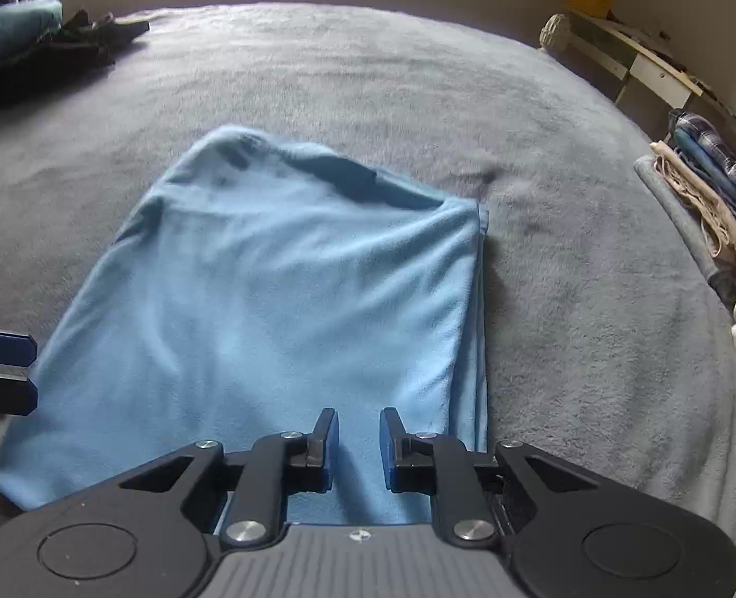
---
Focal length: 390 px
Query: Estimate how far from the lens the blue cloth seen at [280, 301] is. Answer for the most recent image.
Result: 0.206 m.
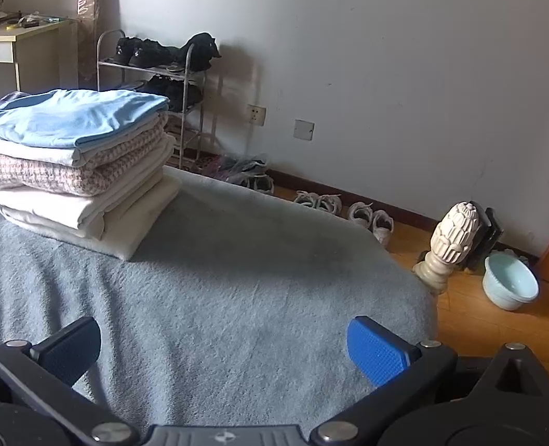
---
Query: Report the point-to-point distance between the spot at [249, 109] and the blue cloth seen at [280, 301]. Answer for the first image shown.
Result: 0.240 m.
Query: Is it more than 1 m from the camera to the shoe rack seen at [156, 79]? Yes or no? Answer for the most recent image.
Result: Yes.
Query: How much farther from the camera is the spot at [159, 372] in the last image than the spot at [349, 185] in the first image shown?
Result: 0.169 m.
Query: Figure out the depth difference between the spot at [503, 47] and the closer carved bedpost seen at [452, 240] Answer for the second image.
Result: 0.586 m.
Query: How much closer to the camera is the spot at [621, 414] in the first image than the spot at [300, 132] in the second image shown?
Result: 1.468 m.
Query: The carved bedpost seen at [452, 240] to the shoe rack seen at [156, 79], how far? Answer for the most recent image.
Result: 1.303 m.
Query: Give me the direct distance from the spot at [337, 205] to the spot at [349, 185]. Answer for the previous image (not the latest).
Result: 0.021 m.
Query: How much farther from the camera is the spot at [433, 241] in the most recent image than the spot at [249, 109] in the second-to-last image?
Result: 0.393 m.
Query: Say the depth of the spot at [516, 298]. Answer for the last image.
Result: 1.326 m.
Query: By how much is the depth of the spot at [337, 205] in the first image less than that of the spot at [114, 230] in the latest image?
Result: 0.309 m.
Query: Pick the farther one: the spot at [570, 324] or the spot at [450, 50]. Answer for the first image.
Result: The spot at [450, 50].
